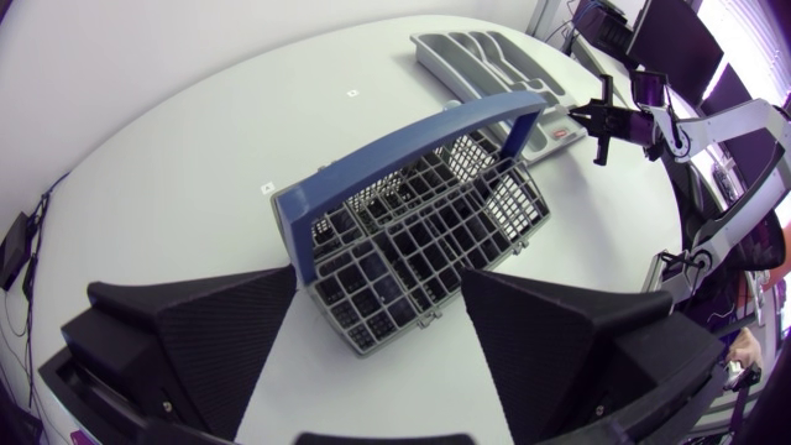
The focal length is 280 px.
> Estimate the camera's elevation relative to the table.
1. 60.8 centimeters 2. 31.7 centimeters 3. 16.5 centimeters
2
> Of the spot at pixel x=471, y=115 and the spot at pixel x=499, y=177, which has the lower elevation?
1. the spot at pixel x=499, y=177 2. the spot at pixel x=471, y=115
1
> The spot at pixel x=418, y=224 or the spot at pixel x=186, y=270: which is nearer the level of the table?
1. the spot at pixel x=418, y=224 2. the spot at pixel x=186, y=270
2
